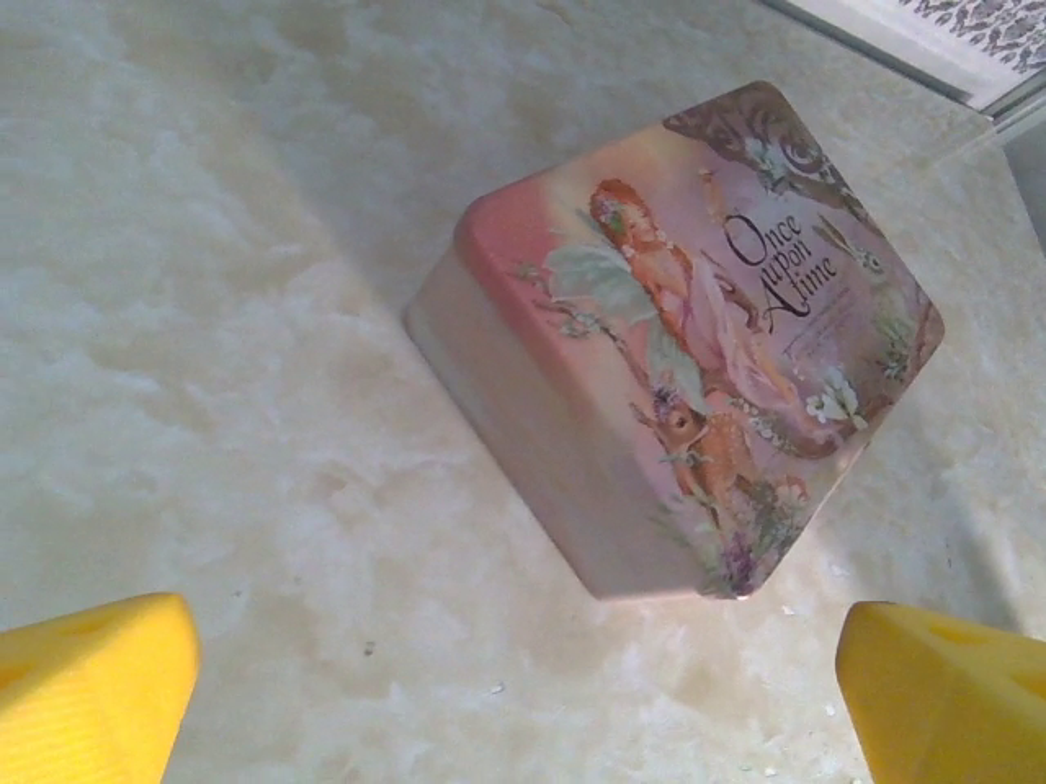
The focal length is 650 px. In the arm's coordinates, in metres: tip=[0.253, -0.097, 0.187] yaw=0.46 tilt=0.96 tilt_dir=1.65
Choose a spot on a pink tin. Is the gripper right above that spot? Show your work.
Pink tin: pixel (656, 374)
Where the gripper would land: (292, 657)
Offset right in the image ≈ 0.104 m
Offset up in the image ≈ 0.101 m
Image right, in the arm's axes = (cos(yaw), sin(yaw)) = (cos(0.46), sin(0.46)) = (0.896, 0.444)
Image up, in the arm's axes = (-sin(yaw), cos(yaw)) = (-0.444, 0.896)
Move = offset right × image right + offset up × image up = 0.104 × (0.896, 0.444) + 0.101 × (-0.444, 0.896) = (0.048, 0.137) m
New position = tip + move = (0.253, -0.097) + (0.048, 0.137) = (0.301, 0.040) m
Length of the move = √(0.048² + 0.137²) = 0.145 m
Lined up (within 0.02 m)? 0.145 ≥ 0.02, so no
